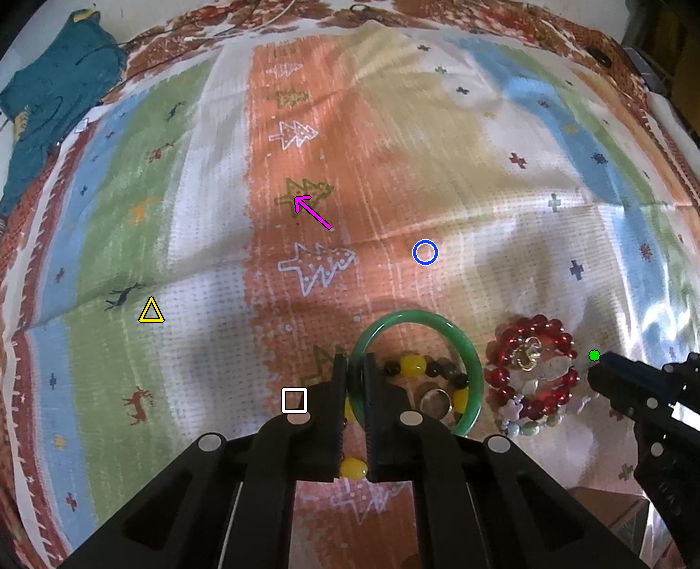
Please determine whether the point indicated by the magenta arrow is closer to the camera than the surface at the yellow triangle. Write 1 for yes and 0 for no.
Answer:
0
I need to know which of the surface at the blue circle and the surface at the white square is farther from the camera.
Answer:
the surface at the blue circle
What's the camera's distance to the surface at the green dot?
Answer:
143 mm
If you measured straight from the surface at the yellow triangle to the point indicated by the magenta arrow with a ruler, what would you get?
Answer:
124 mm
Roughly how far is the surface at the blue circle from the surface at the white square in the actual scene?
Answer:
114 mm
